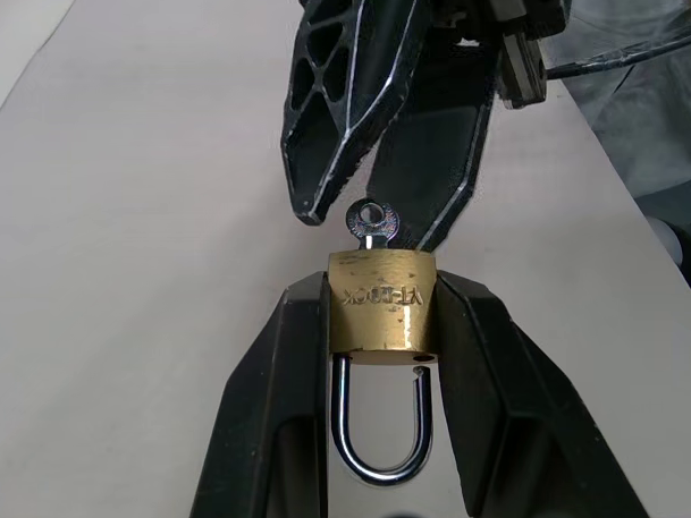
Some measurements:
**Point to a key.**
<372, 221>

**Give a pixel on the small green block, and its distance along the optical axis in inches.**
There isn't a small green block in this view.

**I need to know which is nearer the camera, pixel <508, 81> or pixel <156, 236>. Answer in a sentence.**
Comparing pixel <508, 81> and pixel <156, 236>, the smaller distance from the camera belongs to pixel <508, 81>.

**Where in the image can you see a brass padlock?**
<379, 308>

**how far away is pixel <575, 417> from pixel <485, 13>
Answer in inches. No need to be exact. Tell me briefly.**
Straight-line distance, pixel <485, 13> to pixel <575, 417>: 4 inches.

